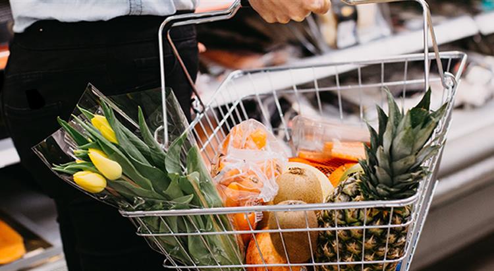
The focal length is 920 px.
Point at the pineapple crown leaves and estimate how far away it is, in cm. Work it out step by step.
Position in the image: (400, 150)
Opposite edges: (376, 198), (429, 89)
Apparent size = sqrt((429 - 376)^2 + (198 - 89)^2) = 121 px
Real size: about 14.8 cm
Depth = focal length * real size / apparent size = 920 * 14.8 / 121 = 112.5 cm
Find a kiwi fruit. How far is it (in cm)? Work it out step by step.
Position in the image: (293, 237)
Opposite edges: (286, 200), (301, 262)
Apparent size = sqrt((301 - 286)^2 + (262 - 200)^2) = 64 px
Real size: about 8.4 cm
Depth = focal length * real size / apparent size = 920 * 8.4 / 64 = 120.8 cm
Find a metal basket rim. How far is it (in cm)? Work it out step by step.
Position in the image: (274, 208)
Opposite edges: (122, 213), (417, 198)
Apparent size = sqrt((417 - 122)^2 + (213 - 198)^2) = 295 px
Real size: about 36.0 cm
Depth = focal length * real size / apparent size = 920 * 36.0 / 295 = 112.3 cm
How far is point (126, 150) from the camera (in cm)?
117.5
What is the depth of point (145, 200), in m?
1.176
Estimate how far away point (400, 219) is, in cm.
116.0
